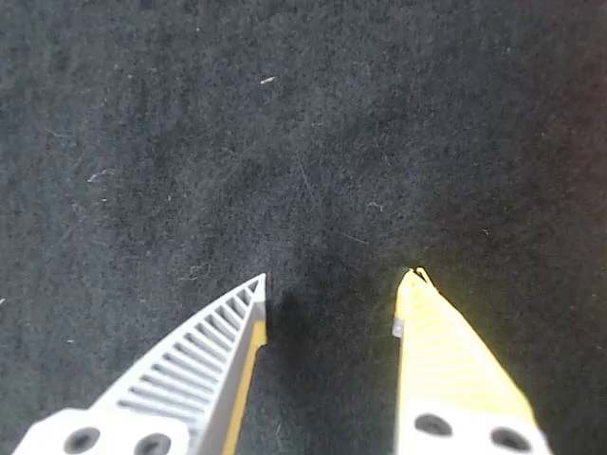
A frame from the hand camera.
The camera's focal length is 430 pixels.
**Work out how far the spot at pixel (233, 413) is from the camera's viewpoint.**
Approximately 0.092 meters.

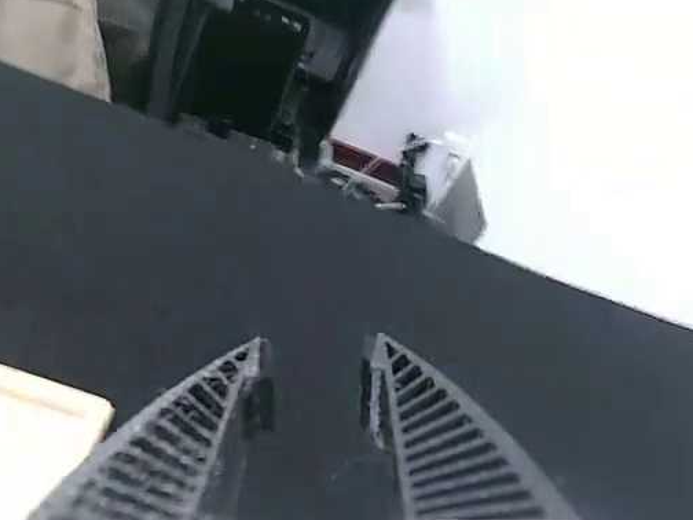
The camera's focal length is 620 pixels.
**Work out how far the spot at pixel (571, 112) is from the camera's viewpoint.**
Approximately 1.121 meters.

